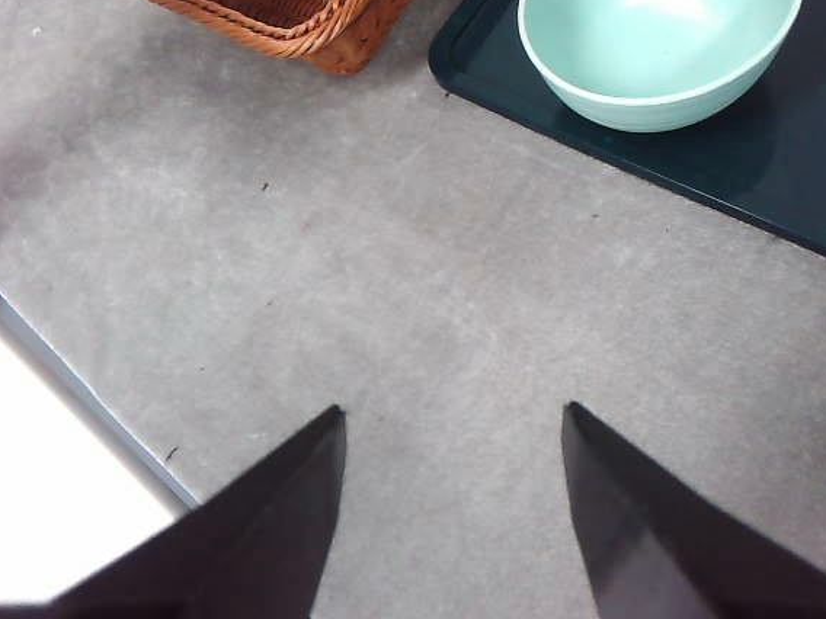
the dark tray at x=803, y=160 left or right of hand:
right
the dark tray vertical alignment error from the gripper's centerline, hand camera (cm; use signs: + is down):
-1.0
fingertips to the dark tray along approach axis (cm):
19.1
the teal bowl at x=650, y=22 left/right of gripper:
right
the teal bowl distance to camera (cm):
34.6
